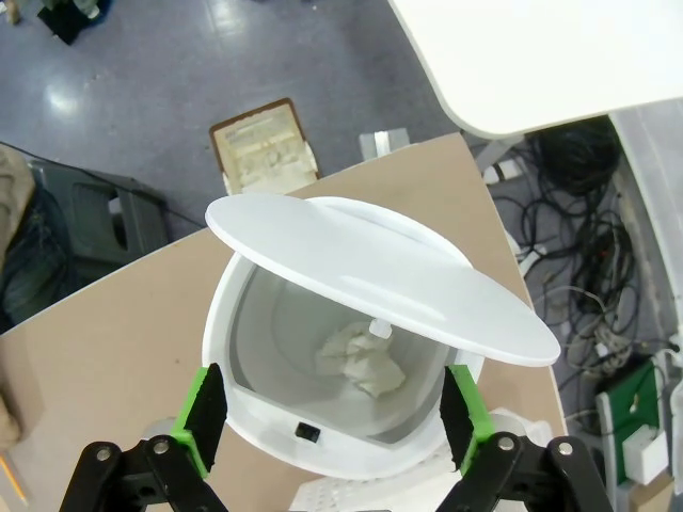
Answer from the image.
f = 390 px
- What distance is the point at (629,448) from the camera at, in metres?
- About 0.910 metres
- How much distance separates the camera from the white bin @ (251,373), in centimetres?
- About 20.2 centimetres
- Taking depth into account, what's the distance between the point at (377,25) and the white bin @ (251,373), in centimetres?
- About 139.7 centimetres
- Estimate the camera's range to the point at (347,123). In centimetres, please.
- About 120.7 centimetres
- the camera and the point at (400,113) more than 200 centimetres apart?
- Nope
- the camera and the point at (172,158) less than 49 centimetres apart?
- Nope
